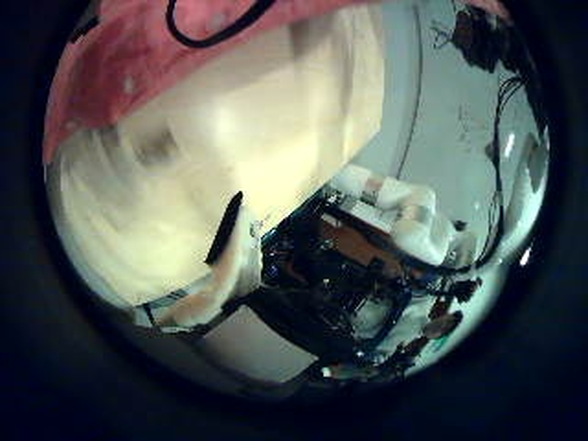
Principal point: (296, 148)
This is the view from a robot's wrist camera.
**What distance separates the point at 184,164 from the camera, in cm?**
11.3 cm

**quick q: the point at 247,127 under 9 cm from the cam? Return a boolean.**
false

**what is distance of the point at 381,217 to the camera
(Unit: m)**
1.314 m

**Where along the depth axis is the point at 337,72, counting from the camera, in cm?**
24.4 cm

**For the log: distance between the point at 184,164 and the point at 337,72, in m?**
0.283 m

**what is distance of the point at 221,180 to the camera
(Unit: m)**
0.147 m

